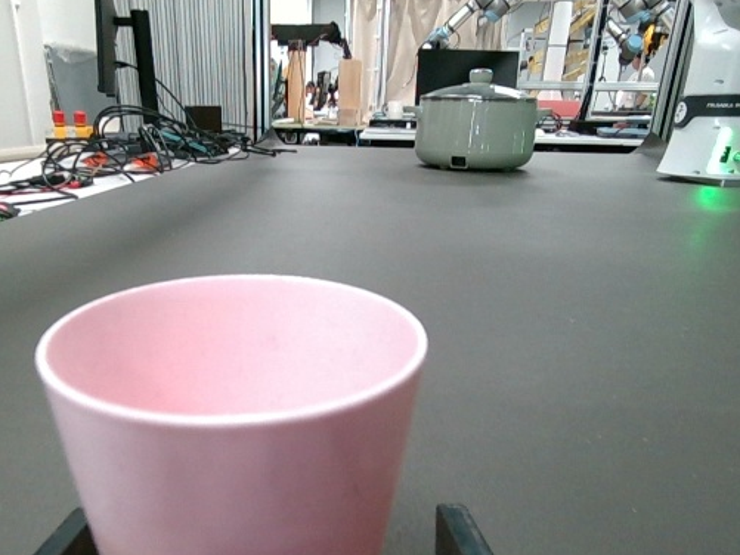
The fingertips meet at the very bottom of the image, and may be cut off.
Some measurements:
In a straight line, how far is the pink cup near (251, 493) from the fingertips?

~88 millimeters.

